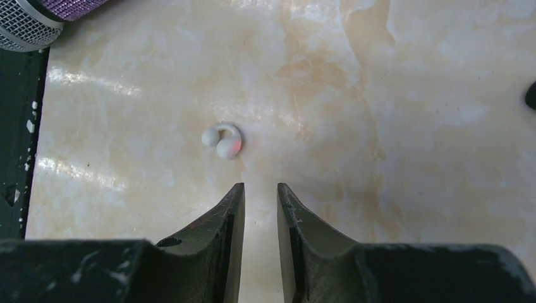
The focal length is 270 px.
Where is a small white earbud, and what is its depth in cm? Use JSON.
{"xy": [229, 145], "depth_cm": 18.3}
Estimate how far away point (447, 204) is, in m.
0.166
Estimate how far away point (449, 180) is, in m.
0.165
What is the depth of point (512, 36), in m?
0.154
